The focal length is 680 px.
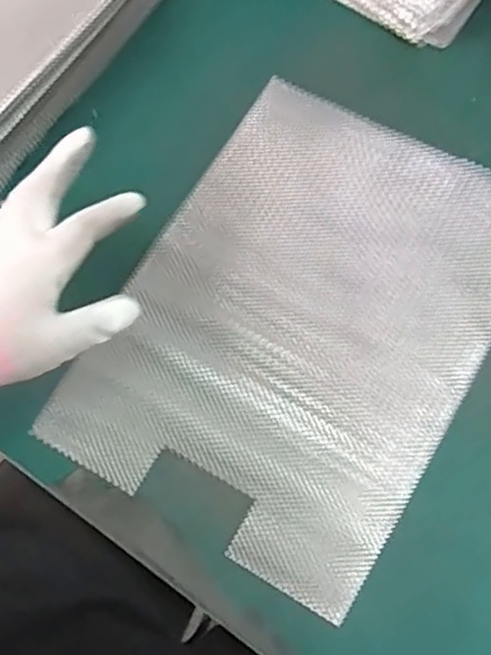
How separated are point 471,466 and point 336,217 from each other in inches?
8.06

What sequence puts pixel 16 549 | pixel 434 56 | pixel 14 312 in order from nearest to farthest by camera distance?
pixel 16 549 < pixel 14 312 < pixel 434 56

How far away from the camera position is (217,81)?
1.972ft

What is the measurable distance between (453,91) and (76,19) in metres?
0.294

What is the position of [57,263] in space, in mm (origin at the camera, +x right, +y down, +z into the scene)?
(-114, -39, 423)

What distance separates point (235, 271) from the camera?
1.657 ft

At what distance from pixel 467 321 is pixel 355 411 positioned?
0.104m

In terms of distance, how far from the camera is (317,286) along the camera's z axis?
1.629 feet

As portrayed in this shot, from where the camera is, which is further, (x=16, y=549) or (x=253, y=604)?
(x=253, y=604)

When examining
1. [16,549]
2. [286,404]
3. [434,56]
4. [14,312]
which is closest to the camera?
[16,549]

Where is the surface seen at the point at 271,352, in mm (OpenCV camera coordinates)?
(19, 18, 488)

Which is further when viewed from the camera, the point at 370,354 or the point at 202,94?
the point at 202,94

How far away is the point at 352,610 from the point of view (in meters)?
0.429

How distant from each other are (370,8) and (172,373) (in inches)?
13.04

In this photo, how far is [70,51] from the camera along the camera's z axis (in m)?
0.513

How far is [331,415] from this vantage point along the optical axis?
1.536 ft

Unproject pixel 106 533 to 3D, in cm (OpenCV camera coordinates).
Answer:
(-9.5, 14.2, 46.7)

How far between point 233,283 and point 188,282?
34mm

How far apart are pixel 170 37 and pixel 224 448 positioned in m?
0.362

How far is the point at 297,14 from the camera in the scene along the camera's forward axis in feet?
1.890

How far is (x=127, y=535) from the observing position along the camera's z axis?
46.4 cm

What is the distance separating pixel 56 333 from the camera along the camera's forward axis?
424 millimetres
